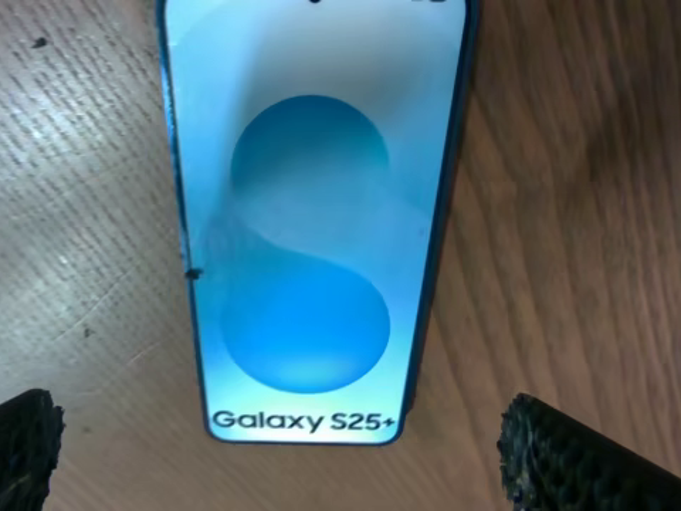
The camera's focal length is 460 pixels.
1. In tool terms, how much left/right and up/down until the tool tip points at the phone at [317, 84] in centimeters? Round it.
1 right, 6 up
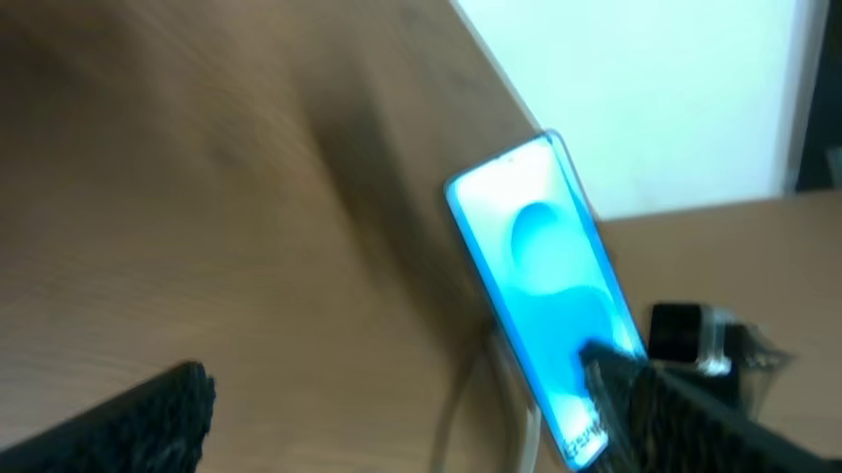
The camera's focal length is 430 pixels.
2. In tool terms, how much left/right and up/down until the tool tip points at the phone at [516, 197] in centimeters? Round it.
4 right, 0 up
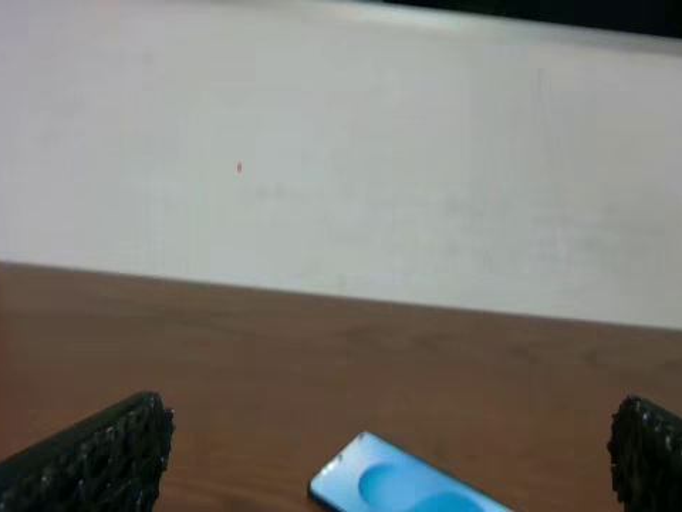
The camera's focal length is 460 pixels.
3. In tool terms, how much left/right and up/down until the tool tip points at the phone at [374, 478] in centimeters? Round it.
2 left, 23 down
